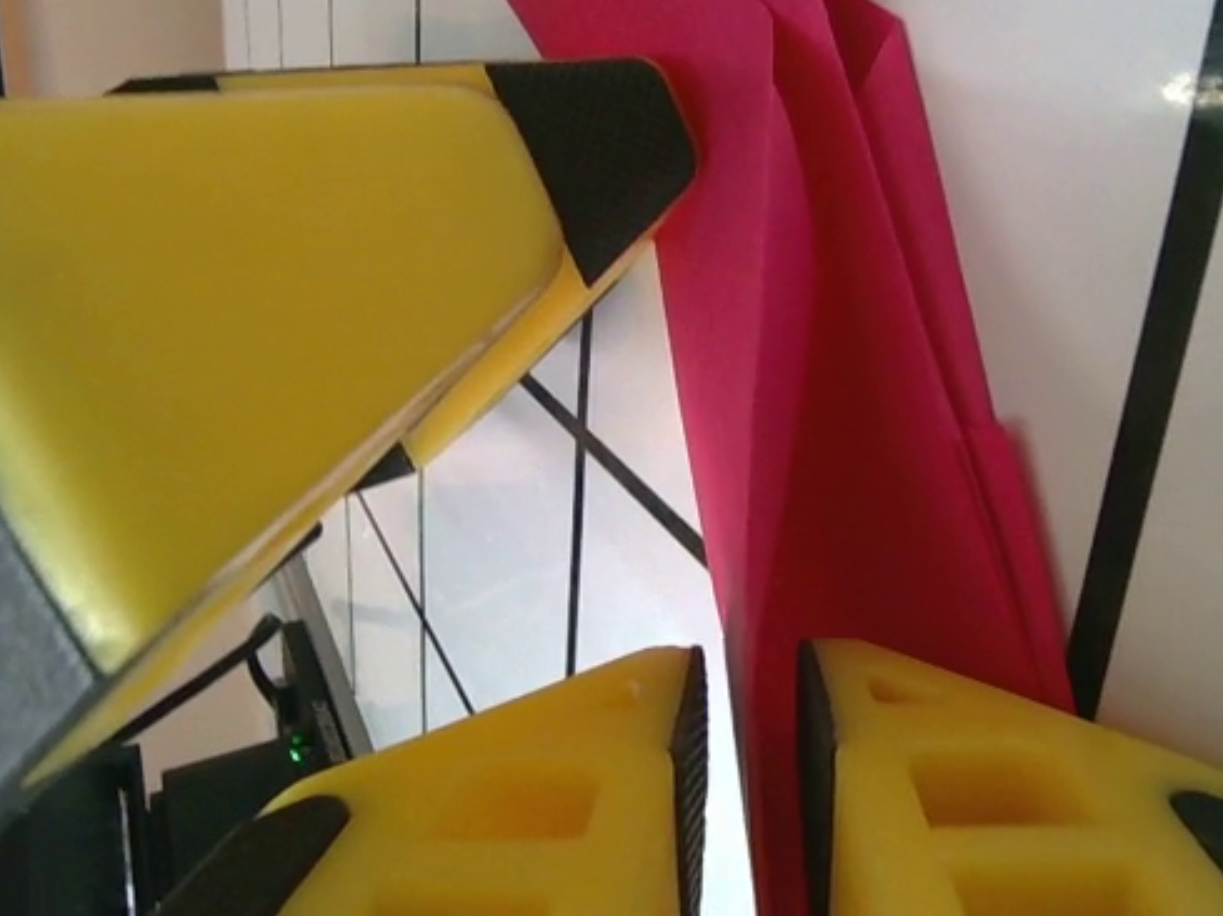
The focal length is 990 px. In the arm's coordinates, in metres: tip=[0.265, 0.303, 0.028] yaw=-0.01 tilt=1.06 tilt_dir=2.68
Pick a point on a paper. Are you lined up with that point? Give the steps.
Paper: pixel (859, 469)
Going straight down, the gripper lands at: (895, 652)
Offset right in the image ≈ 0.001 m
Offset up in the image ≈ 0.020 m
Image right, in the arm's axes = (cos(yaw), sin(yaw)) = (cos(-0.01), sin(-0.01)) = (1.000, -0.010)
Image up, in the arm's axes = (-sin(yaw), cos(yaw)) = (0.010, 1.000)
Move = offset right × image right + offset up × image up = 0.001 × (1.000, -0.010) + 0.020 × (0.010, 1.000) = (0.001, 0.020) m
Goal = tip + move = (0.265, 0.303) + (0.001, 0.020) = (0.266, 0.323) m
Length of the move = √(0.001² + 0.020²) = 0.02002 m
Lined up (within 0.02 m)? 0.02002 ≥ 0.02, so no
